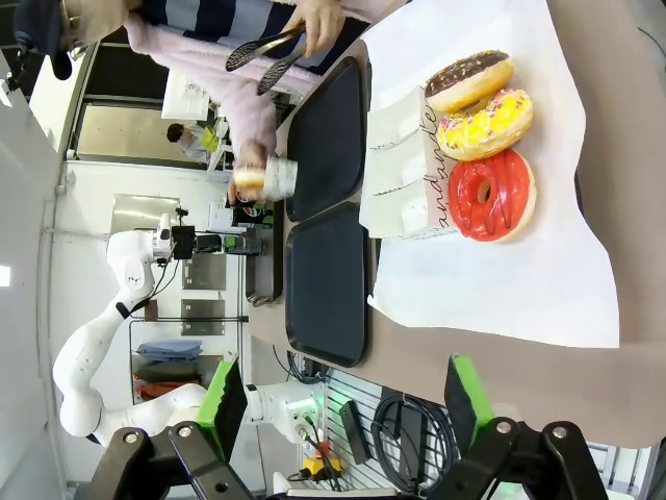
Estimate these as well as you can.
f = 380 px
Is the surface at 108,286 or the surface at 530,40 the nearer one?
Answer: The surface at 530,40
What's the distance from my viewpoint to the surface at 424,49?
Answer: 1.3 feet
What depth does the camera see the donuts at 483,125 at?
Answer: 0.9 feet
How far back from the lens is the surface at 114,120?
Answer: 10.9 feet
distance camera the surface at 78,204
Answer: 10.5 feet
Is the separation between the surface at 73,114 and the camera under 6 feet?
Answer: No
